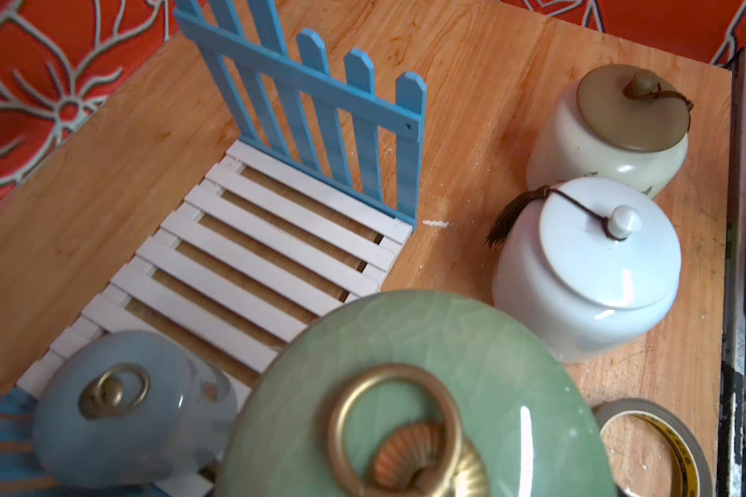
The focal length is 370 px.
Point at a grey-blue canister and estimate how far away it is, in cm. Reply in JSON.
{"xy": [128, 414], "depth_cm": 20.1}
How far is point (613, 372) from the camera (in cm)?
33.7
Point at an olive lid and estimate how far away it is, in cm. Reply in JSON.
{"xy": [618, 126], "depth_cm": 31.5}
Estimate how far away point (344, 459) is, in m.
0.065
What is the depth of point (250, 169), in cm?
39.8
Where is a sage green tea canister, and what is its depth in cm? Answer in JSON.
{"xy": [410, 458], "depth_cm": 6.6}
